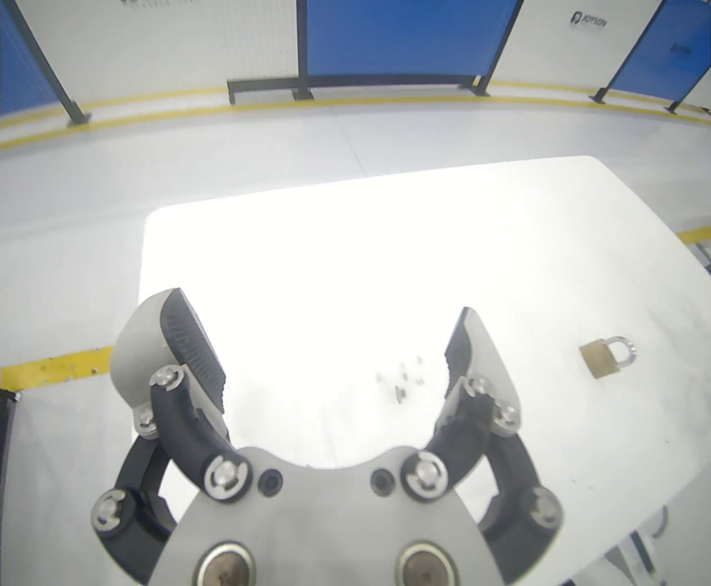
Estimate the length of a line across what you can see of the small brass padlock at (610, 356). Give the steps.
True span ≈ 4.2 cm
Opposite edges: (604, 340), (616, 372)
Apparent span = √((616 - 604)² + (372 - 340)²) = 34 px
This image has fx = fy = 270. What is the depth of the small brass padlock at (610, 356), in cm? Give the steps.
Depth = focal length · true span / apparent span = 270 · 4.2 / 34 = 33.4 cm
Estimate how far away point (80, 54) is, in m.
1.281
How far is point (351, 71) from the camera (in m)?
1.745
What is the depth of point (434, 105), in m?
1.888
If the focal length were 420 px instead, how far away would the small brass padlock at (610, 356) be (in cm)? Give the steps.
Depth = focal length · true span / apparent span = 420 · 4.2 / 34 = 51.9 cm
